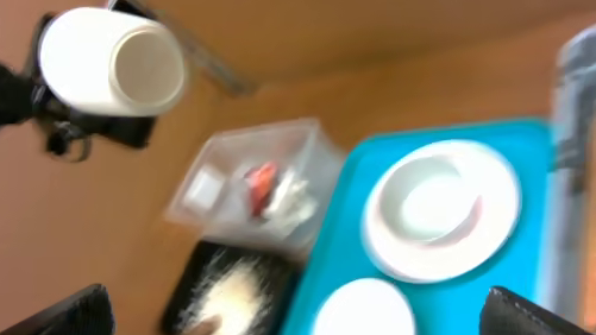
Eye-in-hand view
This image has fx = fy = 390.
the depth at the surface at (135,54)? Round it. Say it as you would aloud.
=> twenty-six centimetres
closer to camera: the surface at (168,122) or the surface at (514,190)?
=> the surface at (514,190)
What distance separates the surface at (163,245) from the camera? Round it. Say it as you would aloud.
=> ninety-one centimetres
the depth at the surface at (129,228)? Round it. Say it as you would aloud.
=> one hundred centimetres
